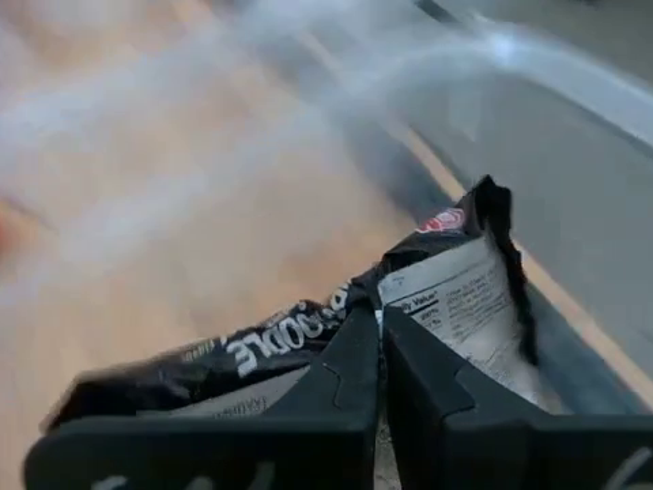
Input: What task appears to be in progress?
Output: Gripping and moving a packet.
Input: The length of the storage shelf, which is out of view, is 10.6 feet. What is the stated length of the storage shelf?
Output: The stated length of the storage shelf is 10.6 feet.
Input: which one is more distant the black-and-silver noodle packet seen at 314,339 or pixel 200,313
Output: pixel 200,313
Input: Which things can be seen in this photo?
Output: The photo shows a dark gripper, a crumpled black packet with printed labels, a light brown surface and a blurred grey area beside it.
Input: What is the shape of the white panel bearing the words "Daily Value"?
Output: The panel is roughly rectangular, although it is creased along with the packaging.
